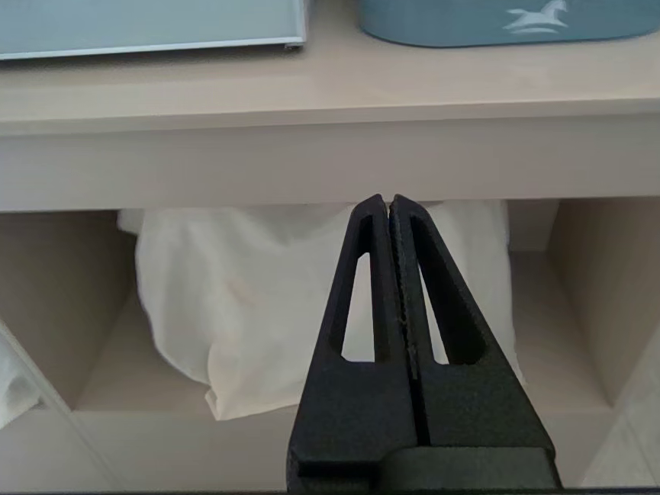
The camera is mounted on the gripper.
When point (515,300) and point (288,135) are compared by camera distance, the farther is point (515,300).
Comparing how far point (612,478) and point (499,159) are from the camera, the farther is point (612,478).
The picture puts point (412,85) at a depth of 0.423 m.
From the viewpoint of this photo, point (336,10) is 0.587 m away.
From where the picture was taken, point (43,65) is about 0.508 m away.
